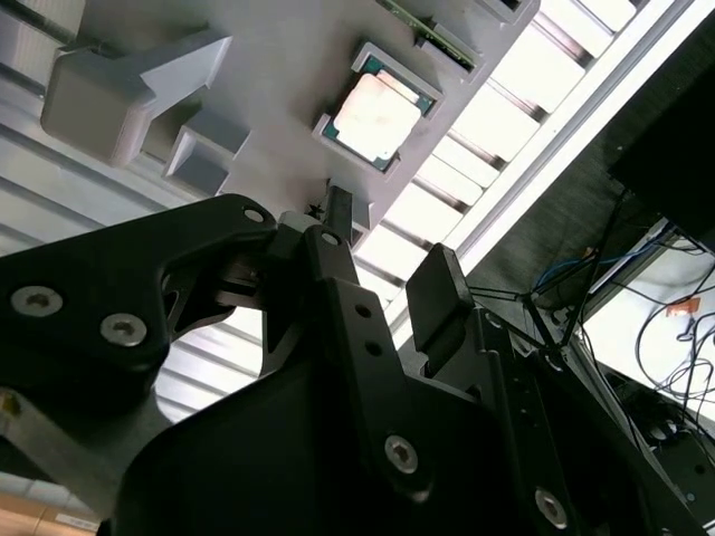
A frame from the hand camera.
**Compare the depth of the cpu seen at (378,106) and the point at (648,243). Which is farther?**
the point at (648,243)

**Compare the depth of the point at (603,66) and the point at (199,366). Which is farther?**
the point at (199,366)

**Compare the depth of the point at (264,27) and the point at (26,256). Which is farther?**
the point at (264,27)

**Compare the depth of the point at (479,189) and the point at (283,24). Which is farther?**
the point at (479,189)

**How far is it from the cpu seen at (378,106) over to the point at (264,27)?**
around 0.080 m

